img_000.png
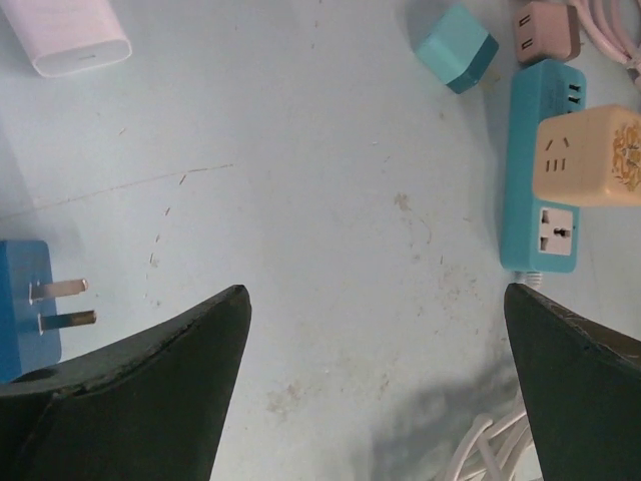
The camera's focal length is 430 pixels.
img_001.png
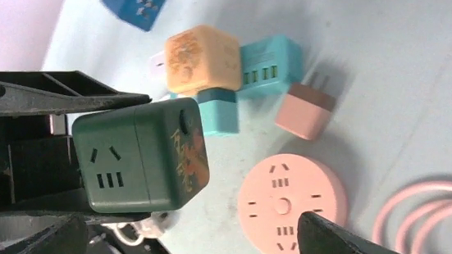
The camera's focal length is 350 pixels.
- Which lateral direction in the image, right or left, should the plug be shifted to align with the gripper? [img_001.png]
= left
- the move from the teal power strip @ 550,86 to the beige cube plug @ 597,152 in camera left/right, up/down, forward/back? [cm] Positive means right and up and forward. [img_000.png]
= +0.7, -6.1, -5.5
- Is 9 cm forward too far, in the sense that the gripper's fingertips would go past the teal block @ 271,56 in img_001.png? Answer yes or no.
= No.
